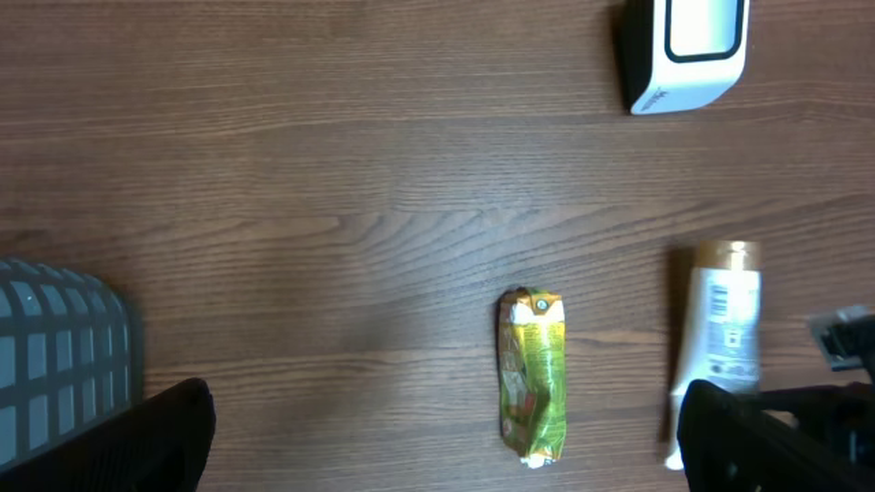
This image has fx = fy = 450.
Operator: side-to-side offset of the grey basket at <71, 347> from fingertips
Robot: 23.5 cm to the left.
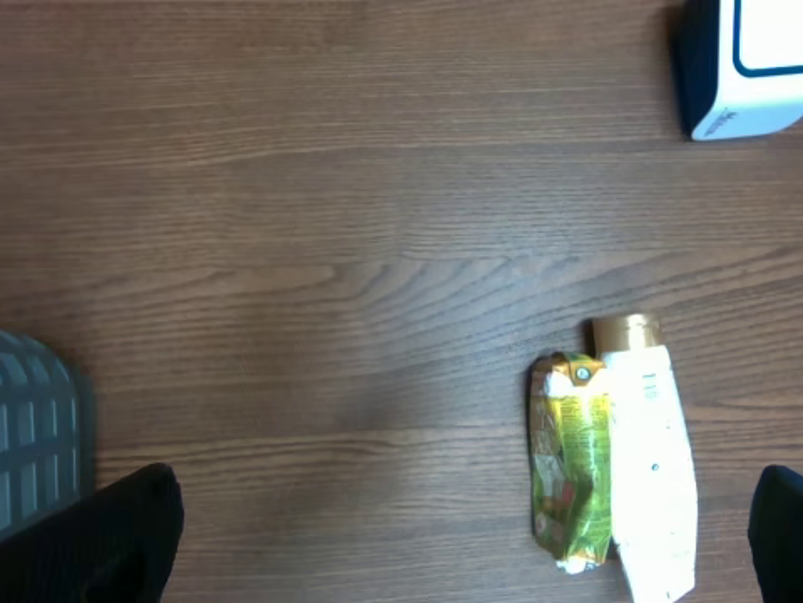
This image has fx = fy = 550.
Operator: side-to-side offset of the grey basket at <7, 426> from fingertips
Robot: 23.4 cm to the left.
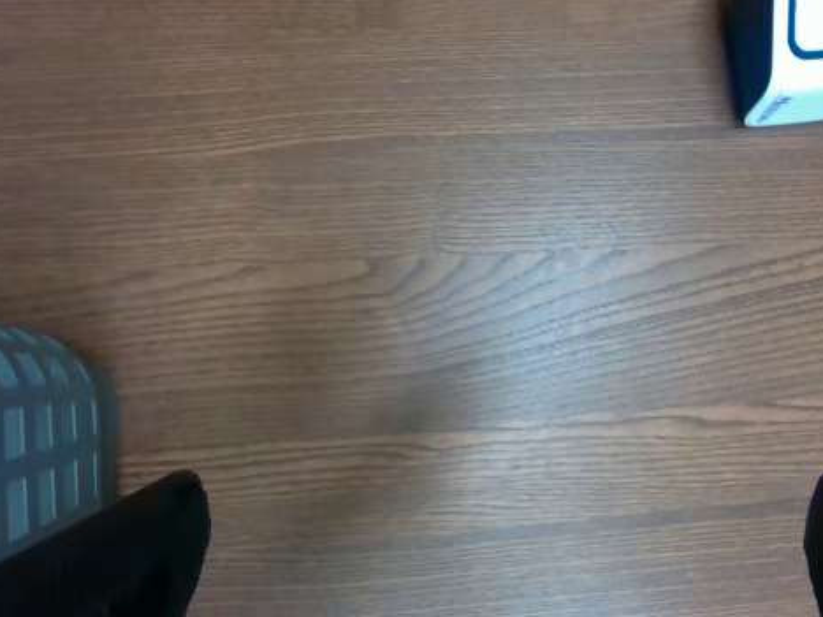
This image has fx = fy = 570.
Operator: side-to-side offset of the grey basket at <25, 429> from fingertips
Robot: 23.5 cm to the left.
